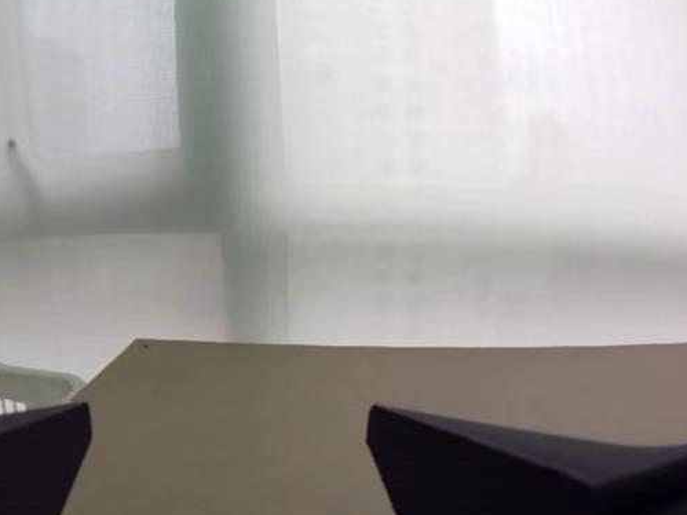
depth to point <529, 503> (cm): 5.8
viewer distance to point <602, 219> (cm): 63.7
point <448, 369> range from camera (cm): 50.5
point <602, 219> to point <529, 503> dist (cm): 69.1
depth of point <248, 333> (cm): 64.3
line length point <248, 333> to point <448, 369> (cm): 28.5
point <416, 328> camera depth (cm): 65.1
